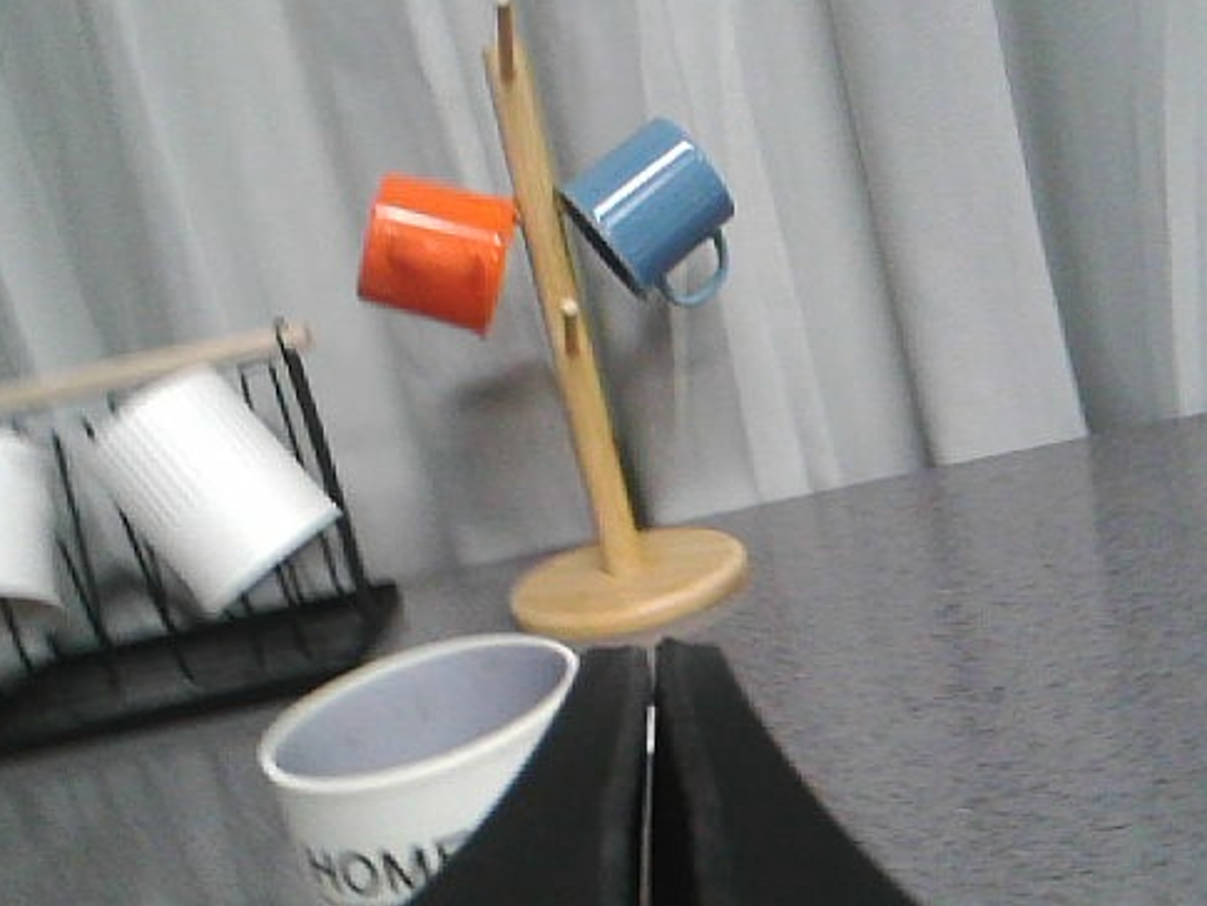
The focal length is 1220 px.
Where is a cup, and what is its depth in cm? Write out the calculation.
Location: (401, 785)
Endpoints: (294, 845), (561, 645)
Span in pixels = sqrt((561 - 294)^2 + (845 - 645)^2) = 334 px
Real span: about 8.1 cm
Distance = focal length * real span / span in pixels = 1220 * 8.1 / 334 = 29.6 cm
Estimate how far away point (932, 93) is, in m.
0.721
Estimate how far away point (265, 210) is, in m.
0.782
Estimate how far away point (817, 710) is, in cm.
48.7
